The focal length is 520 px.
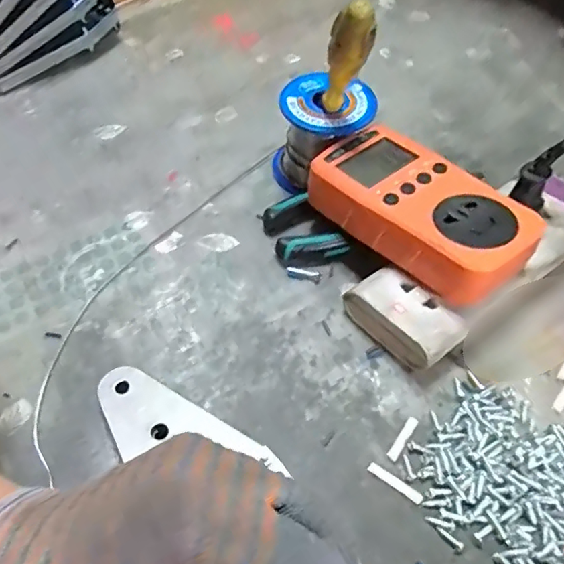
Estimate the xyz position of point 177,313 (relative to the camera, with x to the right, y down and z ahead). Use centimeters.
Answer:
(-6.9, 2.1, 32.8)

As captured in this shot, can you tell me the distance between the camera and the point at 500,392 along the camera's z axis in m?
0.313

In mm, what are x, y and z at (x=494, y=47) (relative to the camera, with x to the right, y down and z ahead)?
(184, -210, 520)

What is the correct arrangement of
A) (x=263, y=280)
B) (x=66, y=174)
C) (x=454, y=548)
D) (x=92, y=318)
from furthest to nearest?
(x=66, y=174) > (x=263, y=280) > (x=92, y=318) > (x=454, y=548)

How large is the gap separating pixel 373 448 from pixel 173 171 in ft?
0.813

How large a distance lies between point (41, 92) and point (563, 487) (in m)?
0.474

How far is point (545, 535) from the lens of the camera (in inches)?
10.64

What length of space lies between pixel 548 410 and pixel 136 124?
0.358m

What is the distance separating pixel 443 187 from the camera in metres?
0.324

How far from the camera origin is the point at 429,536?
26.7cm

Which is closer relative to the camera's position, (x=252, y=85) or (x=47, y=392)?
(x=47, y=392)

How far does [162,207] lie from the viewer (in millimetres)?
379

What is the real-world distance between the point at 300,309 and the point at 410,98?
0.242 meters

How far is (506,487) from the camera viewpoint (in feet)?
0.919

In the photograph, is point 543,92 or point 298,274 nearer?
point 298,274

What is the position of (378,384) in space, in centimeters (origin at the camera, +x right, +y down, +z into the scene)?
(5.3, 6.1, 31.3)

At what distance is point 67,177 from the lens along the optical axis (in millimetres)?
388

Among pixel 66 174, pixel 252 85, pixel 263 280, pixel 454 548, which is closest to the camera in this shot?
pixel 454 548

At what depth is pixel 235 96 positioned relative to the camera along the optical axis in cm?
45.9

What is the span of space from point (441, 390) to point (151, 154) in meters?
0.275

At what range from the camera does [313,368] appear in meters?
0.315

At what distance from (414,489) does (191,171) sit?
0.270 m

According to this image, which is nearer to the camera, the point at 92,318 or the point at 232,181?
the point at 92,318
